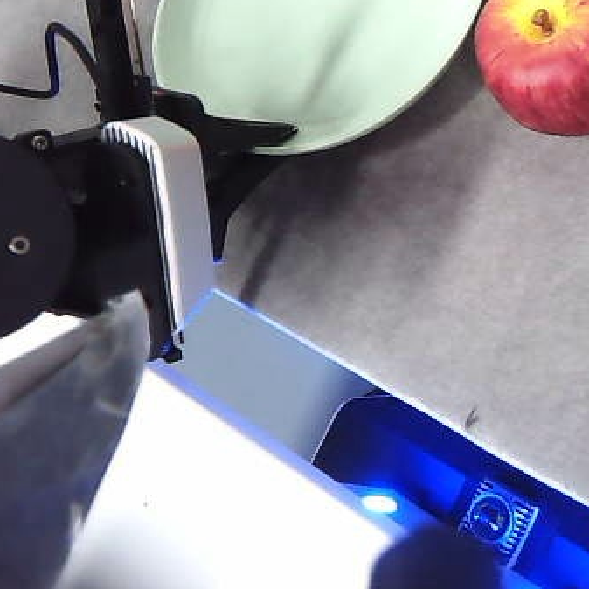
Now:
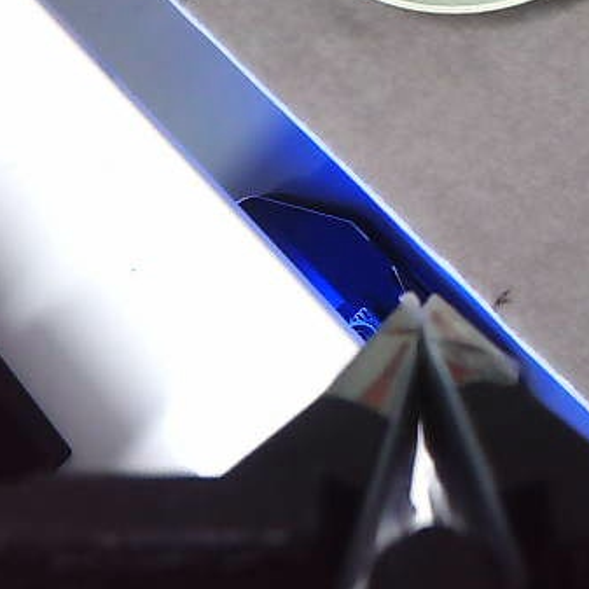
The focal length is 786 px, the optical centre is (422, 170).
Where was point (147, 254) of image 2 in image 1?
[153, 483]
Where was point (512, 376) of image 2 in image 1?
on the gripper
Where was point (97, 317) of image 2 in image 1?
[124, 559]
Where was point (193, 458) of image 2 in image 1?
out of view
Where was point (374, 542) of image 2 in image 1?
on the gripper
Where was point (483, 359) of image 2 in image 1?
on the gripper
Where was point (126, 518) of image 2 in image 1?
on the gripper
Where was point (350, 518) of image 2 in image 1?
on the gripper
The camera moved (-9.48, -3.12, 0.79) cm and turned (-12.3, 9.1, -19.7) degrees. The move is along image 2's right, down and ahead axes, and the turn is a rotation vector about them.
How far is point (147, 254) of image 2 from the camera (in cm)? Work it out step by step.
In image 1: (153, 483)
Lens distortion: small
With the camera's turn undone = (153, 483) rotated by (12.3, -9.1, 19.7) degrees = (-43, 189)
Parallax in x = -43 − 147 = -190 px
Pixels from centre = -43 − 422 = -465 px
Depth = (focal length × move right − pixels from centre × move ahead) ÷ parallax = (786 × (-9.48) − (-465) × 0.79) ÷ (-190) = (-7451.28 − (-367.35)) ÷ (-190) = -7083.93 ÷ (-190) = 37.3 cm
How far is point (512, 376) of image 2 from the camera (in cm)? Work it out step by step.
In image 1: it moves with the camera, so can't triangulate
Estimated depth ≈ 10.5 cm
